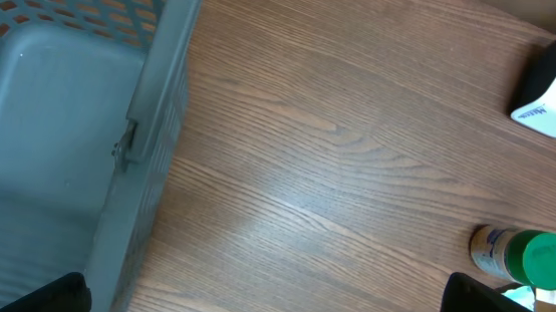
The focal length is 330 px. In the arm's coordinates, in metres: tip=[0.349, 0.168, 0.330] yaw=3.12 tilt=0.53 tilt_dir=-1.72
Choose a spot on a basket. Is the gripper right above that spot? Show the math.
Basket: at (58, 87)
Where the gripper would land: (230, 219)
Gap right in the image ≈ -0.219 m
Gap up in the image ≈ 0.164 m
Image right, in the arm's axes = (cos(yaw), sin(yaw)) = (cos(3.12), sin(3.12)) = (-1.000, 0.022)
Image up, in the arm's axes = (-sin(yaw), cos(yaw)) = (-0.022, -1.000)
Move = gap right * image right + gap up * image up = -0.219 * (-1.000, 0.022) + 0.164 * (-0.022, -1.000) = (0.215, -0.169) m
Target = tip + move = (0.349, 0.168) + (0.215, -0.169) = (0.564, -0.001) m
Distance to move = sqrt(0.215^2 + (-0.169)^2) = 0.273 m
Lined up (within 0.02 m)? 0.273 >= 0.02, so no
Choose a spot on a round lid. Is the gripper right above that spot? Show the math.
Round lid: at (544, 258)
Where the gripper would land: (230, 219)
Gap right in the image ≈ 0.354 m
Gap up in the image ≈ -0.035 m
Image right, in the arm's axes = (cos(yaw), sin(yaw)) = (cos(3.12), sin(3.12)) = (-1.000, 0.022)
Image up, in the arm's axes = (-sin(yaw), cos(yaw)) = (-0.022, -1.000)
Move = gap right * image right + gap up * image up = 0.354 * (-1.000, 0.022) + (-0.035) * (-0.022, -1.000) = (-0.353, 0.043) m
Target = tip + move = (0.349, 0.168) + (-0.353, 0.043) = (-0.004, 0.211) m
Distance to move = sqrt((-0.353)^2 + 0.043^2) = 0.356 m
Lined up (within 0.02 m)? 0.356 >= 0.02, so no
